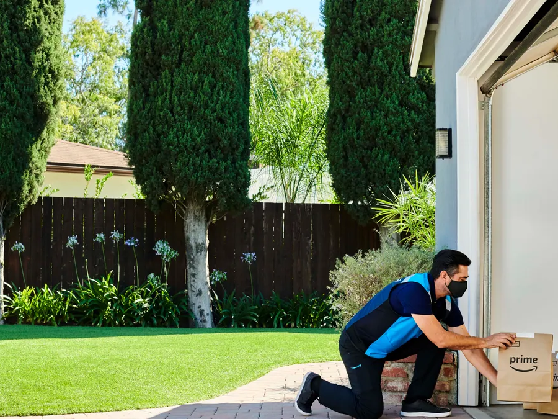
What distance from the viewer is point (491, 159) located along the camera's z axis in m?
5.35

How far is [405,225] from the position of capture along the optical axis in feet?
28.2

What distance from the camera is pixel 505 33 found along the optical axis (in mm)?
4564

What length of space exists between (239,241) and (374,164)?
253 centimetres

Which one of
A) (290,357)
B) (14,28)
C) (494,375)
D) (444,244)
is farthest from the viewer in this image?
(14,28)

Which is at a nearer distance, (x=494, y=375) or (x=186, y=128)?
(x=494, y=375)

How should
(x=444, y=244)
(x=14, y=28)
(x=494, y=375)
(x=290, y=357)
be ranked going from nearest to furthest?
(x=494, y=375) → (x=444, y=244) → (x=290, y=357) → (x=14, y=28)

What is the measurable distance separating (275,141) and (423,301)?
10231mm

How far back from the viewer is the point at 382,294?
4890 mm

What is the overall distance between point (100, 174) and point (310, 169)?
560cm

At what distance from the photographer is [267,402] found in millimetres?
5537

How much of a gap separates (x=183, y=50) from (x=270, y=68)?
20926 millimetres

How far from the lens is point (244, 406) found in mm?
5367

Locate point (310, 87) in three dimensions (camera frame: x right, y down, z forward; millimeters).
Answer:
(1274, -4942, 30204)

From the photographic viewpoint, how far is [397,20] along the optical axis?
12100mm

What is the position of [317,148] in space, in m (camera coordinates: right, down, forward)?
(0.77, -1.24, 14.98)

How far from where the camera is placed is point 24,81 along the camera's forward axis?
10824 mm

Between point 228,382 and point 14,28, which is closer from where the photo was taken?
point 228,382

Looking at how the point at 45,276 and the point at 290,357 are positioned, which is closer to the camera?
the point at 290,357

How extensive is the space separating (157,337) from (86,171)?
227 inches

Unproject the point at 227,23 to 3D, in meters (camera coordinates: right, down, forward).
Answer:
(-0.79, -2.85, 11.38)

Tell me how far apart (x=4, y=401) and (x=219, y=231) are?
6.95 meters

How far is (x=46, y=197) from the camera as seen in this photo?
459 inches
